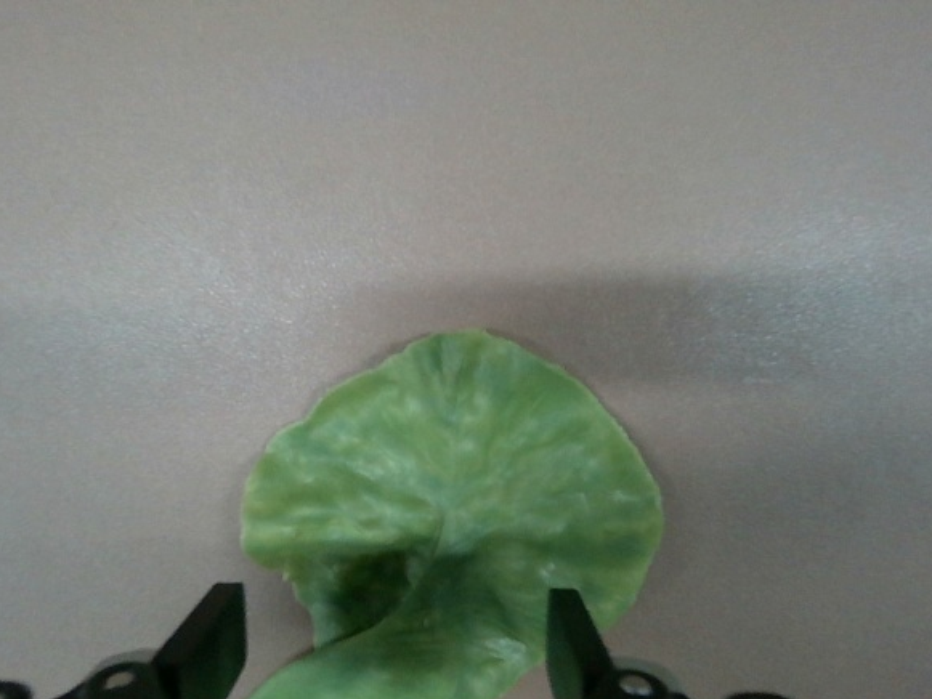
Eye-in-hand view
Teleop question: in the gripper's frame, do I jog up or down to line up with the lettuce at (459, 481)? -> up
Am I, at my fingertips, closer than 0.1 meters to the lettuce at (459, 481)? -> yes
